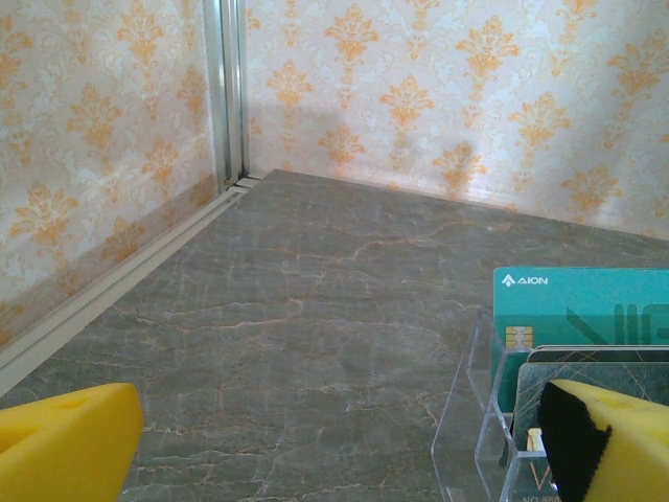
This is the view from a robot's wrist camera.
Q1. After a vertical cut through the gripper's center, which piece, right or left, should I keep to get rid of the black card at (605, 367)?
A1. Left

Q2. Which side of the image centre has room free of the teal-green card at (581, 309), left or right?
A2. Left

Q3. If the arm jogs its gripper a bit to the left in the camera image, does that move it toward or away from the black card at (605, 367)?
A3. Away from

